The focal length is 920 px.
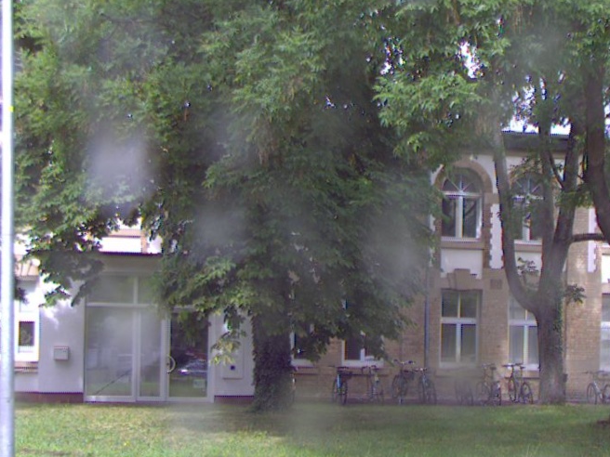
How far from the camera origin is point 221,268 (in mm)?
12844

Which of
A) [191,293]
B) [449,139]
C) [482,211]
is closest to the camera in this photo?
[449,139]

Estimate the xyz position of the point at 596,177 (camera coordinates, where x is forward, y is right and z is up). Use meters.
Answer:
(12.13, 3.83, 0.62)

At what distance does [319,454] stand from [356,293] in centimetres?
413

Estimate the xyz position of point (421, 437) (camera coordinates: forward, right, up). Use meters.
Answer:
(12.83, 1.67, -2.88)

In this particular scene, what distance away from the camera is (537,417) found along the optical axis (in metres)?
16.4

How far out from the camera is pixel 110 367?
1004 inches

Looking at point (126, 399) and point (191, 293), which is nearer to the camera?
point (191, 293)

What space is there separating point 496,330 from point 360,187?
46.8ft

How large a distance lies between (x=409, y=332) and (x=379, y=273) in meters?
12.4

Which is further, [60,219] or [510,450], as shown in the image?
[60,219]

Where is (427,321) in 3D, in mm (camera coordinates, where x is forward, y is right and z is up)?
(26808, 3613, -2656)

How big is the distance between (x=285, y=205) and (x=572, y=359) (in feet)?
56.4

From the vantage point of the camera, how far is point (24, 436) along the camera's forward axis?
13206 millimetres

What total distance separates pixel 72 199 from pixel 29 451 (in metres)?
7.68

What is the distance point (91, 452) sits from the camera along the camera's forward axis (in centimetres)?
1170

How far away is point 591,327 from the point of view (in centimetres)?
2733

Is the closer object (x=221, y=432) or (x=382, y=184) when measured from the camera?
(x=221, y=432)

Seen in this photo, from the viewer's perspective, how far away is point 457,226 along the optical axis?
27.6 meters

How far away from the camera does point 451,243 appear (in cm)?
2717

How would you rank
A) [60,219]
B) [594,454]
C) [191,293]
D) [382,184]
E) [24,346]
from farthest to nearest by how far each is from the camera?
1. [24,346]
2. [60,219]
3. [382,184]
4. [191,293]
5. [594,454]

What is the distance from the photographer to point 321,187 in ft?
41.7

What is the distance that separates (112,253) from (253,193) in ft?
44.3
